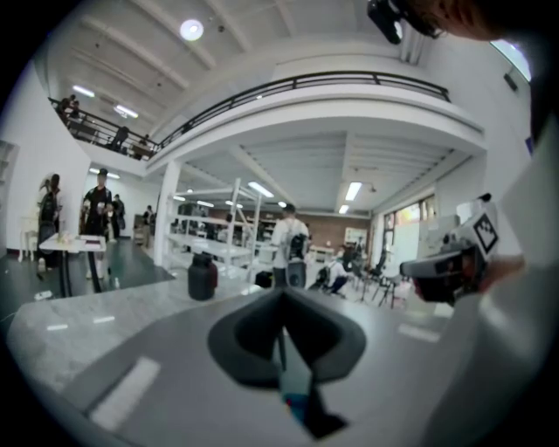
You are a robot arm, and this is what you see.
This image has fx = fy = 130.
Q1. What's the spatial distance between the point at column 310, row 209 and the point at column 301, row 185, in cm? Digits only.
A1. 247

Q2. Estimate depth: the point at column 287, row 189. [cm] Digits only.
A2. 440

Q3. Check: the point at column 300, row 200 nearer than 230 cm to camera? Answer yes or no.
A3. no

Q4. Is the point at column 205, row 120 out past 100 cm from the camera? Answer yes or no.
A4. yes

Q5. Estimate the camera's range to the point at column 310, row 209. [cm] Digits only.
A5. 622

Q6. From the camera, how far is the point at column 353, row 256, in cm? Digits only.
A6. 376

